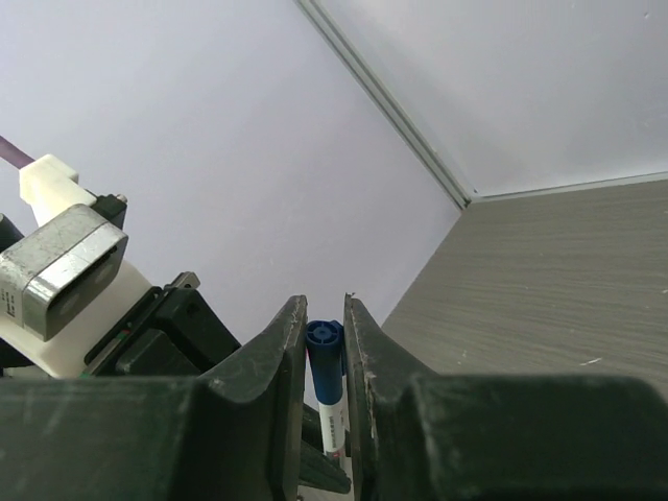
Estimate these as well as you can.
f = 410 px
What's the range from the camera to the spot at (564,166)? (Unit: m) around 0.744 metres
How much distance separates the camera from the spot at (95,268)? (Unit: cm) around 16.8 centimetres
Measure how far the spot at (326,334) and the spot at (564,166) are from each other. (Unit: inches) around 30.6 inches
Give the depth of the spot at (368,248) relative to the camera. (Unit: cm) around 91.7 centimetres
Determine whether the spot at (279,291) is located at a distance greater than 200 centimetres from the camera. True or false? false
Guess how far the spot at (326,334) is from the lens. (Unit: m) around 0.126 metres
